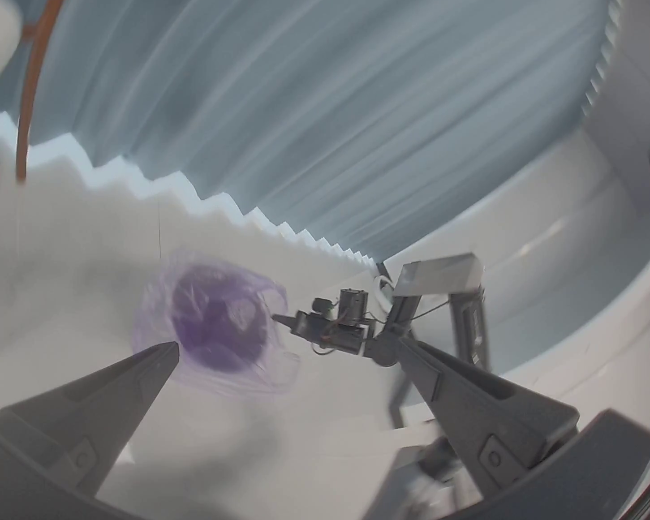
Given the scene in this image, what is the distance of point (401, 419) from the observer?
1252mm

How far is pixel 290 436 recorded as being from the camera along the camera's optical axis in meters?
0.652

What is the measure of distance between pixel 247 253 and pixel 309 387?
1.885 feet

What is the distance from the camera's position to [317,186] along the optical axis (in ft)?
3.160

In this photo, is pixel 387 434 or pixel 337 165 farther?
pixel 387 434

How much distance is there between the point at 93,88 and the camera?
279 millimetres

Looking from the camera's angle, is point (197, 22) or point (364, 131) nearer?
point (197, 22)

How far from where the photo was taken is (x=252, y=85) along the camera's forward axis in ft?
1.615

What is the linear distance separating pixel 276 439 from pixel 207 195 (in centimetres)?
82.8

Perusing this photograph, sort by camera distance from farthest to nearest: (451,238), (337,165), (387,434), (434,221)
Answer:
1. (451,238)
2. (434,221)
3. (387,434)
4. (337,165)

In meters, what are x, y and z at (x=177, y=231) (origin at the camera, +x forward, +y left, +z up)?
(0.626, 0.458, 0.080)

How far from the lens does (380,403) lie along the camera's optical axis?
127.1cm

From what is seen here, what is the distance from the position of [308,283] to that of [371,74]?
960 millimetres

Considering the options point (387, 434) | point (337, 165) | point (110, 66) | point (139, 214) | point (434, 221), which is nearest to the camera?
point (110, 66)

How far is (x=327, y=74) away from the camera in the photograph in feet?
1.632

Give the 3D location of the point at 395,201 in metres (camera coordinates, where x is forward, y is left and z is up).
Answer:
(1.342, -0.423, 0.337)

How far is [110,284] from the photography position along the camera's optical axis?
0.393 metres

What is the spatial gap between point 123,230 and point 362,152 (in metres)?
0.866

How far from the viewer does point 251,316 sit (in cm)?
46.3

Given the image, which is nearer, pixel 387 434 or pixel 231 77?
pixel 231 77

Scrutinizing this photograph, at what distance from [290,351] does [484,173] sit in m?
1.630

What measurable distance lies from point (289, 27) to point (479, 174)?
1565 millimetres

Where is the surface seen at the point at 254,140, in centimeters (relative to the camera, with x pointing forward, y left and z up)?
(60.2, 20.0, 35.0)
